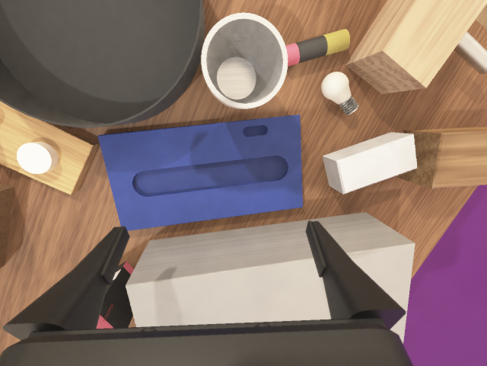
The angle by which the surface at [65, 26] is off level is 0°.
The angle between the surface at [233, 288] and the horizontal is 0°.
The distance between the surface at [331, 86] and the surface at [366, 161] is 6.4 centimeters.
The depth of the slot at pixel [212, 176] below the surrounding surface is 0.4 centimeters.
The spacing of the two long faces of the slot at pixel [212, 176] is 2.2 centimeters.
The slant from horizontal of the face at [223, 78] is 0°.
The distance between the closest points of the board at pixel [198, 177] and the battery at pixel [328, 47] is 3.7 centimeters.
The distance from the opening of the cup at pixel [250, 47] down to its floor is 5.6 centimeters.
